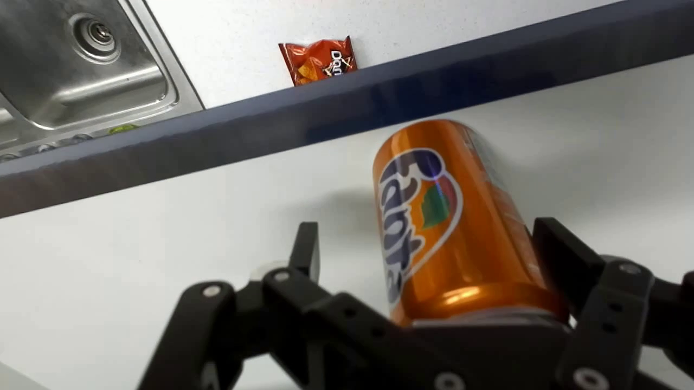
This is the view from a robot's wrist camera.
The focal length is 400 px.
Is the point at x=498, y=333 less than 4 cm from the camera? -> no
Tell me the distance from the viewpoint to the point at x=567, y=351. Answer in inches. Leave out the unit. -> 3.1
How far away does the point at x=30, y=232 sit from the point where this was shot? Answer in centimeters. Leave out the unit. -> 23.1
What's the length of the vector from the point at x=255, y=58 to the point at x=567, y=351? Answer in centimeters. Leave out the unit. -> 83.3
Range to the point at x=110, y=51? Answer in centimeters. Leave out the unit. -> 86.9
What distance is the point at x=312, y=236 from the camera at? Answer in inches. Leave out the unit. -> 5.5
